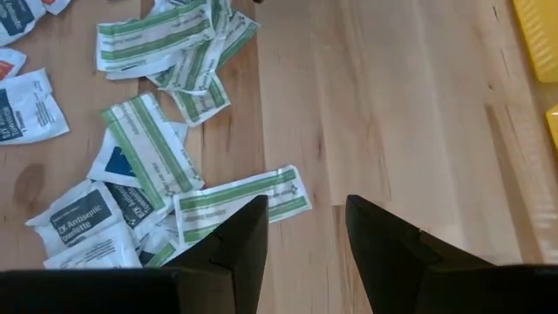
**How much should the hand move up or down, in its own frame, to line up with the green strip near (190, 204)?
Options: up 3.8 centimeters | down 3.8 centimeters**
down 3.8 centimeters

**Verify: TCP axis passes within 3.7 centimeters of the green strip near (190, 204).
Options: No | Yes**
No

